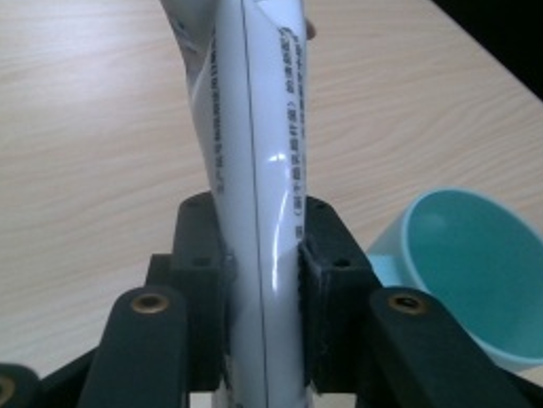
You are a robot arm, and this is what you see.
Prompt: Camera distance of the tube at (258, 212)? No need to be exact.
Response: 8 cm

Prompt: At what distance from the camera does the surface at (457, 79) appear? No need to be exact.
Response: 52 cm

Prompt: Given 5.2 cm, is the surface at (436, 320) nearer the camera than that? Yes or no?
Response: no

